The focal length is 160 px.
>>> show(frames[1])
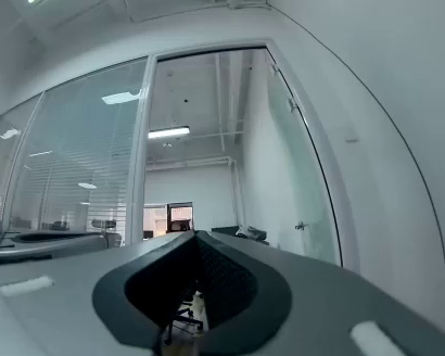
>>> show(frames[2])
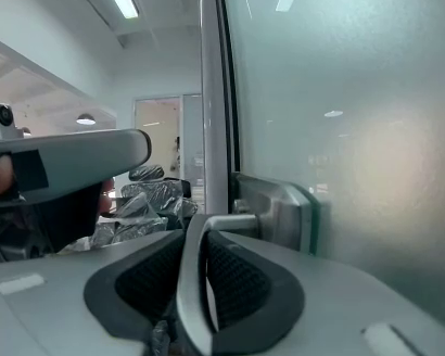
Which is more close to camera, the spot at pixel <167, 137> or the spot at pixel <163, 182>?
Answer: spot at pixel <163, 182>
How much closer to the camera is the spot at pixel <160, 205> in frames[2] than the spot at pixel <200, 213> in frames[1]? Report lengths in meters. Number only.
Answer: 3.2
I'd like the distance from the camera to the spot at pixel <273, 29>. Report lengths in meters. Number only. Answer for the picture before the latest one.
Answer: 1.2
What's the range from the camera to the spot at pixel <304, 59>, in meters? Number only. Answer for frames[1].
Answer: 1.0
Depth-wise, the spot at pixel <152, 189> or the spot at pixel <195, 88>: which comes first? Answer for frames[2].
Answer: spot at pixel <152, 189>
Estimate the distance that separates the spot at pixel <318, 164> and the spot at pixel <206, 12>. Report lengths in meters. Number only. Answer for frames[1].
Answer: 1.9
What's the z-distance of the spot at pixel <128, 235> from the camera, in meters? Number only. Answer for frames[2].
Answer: 1.0
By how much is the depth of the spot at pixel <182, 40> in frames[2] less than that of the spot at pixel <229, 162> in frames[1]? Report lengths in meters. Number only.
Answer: 2.3
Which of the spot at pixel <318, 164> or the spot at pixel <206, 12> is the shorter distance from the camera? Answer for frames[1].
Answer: spot at pixel <318, 164>
